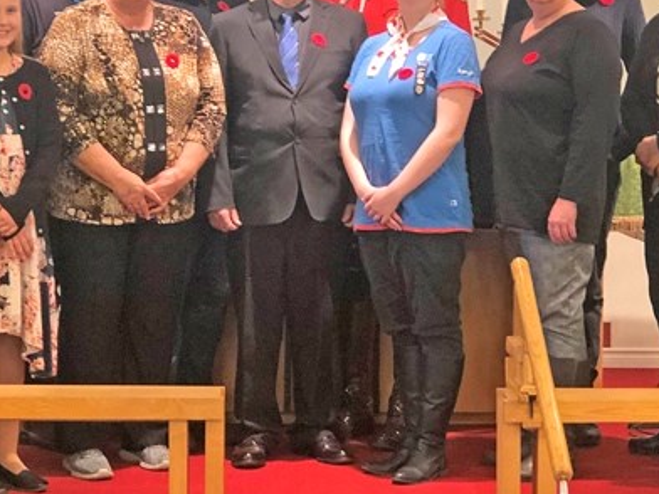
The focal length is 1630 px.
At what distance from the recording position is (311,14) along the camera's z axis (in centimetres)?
483

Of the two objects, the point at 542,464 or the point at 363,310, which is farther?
the point at 363,310

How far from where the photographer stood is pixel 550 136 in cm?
465

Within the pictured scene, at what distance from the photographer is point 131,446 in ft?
15.7

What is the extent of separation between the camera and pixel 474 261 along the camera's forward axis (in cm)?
513

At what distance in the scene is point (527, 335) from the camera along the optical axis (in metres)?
3.89

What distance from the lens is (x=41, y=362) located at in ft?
14.7

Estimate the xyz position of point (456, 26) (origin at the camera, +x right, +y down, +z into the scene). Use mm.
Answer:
(375, -653, 4796)

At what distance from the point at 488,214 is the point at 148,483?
4.23ft

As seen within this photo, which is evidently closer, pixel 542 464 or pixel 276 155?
pixel 542 464

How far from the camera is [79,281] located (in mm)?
4608

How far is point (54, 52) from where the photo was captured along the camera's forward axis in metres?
4.59

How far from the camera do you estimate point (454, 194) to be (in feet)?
15.3

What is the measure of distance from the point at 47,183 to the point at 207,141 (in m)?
0.48

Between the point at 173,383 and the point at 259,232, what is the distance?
1.80 feet

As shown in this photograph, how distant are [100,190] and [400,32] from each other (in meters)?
0.98

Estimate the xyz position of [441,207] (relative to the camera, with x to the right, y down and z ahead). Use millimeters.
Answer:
(319, -113, 4662)

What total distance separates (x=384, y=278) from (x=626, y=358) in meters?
1.38

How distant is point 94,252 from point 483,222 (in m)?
1.19

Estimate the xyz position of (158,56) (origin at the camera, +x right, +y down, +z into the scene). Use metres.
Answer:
(-0.49, -0.55, 4.66)

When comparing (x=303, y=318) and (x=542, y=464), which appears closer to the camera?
(x=542, y=464)
